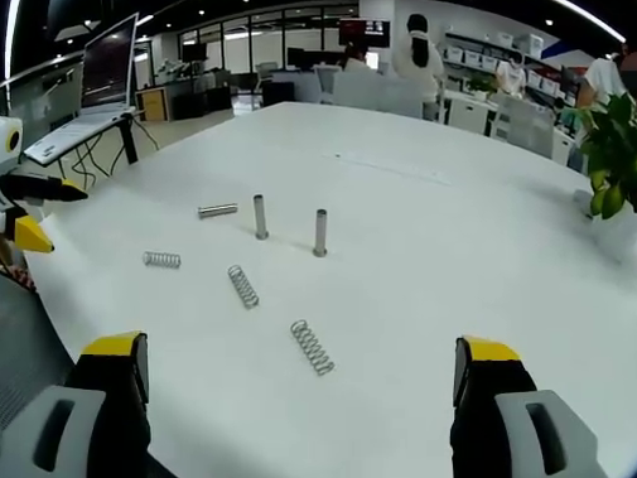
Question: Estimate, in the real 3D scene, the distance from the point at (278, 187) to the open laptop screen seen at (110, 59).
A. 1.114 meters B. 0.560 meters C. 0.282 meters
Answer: B.

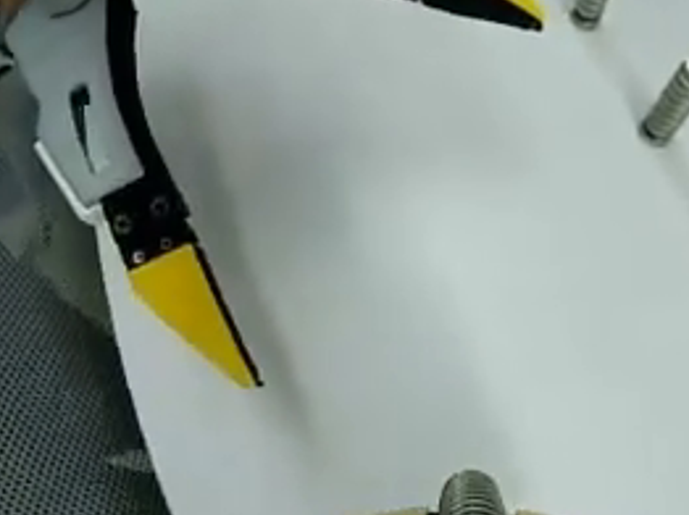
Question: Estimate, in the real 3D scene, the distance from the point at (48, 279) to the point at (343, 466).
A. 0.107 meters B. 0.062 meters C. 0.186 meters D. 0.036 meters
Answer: C.

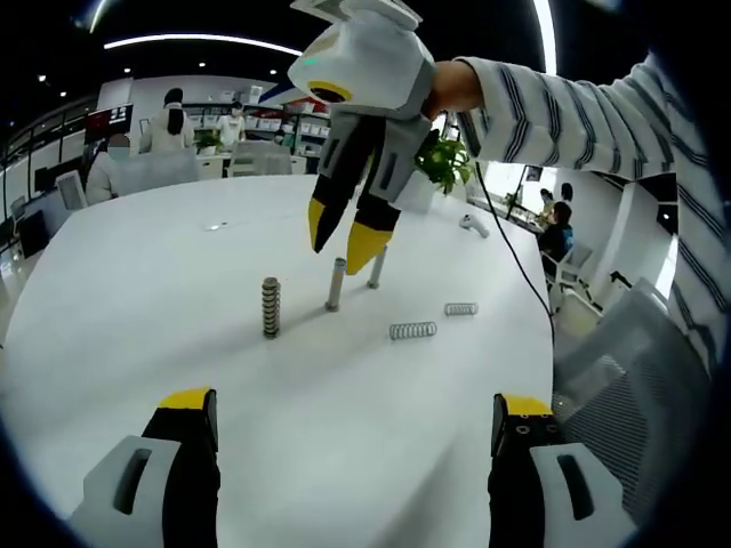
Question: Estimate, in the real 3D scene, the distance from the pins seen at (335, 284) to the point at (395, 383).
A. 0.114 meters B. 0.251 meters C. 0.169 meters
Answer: A.

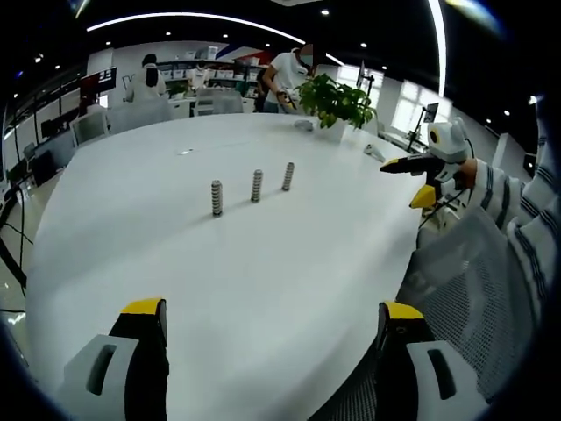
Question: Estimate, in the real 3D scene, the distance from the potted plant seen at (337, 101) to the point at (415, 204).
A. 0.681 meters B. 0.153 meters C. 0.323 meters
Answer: A.

